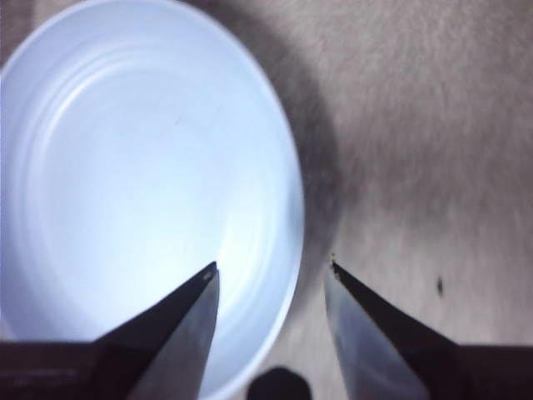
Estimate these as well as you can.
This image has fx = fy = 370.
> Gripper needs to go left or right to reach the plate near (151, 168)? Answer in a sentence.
That's left.
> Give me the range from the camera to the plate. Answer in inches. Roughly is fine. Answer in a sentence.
I'd say 8 inches.
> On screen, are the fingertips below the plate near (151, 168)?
Yes.
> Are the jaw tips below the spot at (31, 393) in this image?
No.
